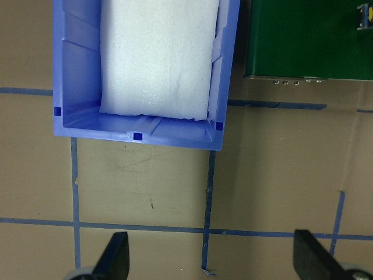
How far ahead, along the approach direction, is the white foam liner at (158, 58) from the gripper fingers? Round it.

26 centimeters

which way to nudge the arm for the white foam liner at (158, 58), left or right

left

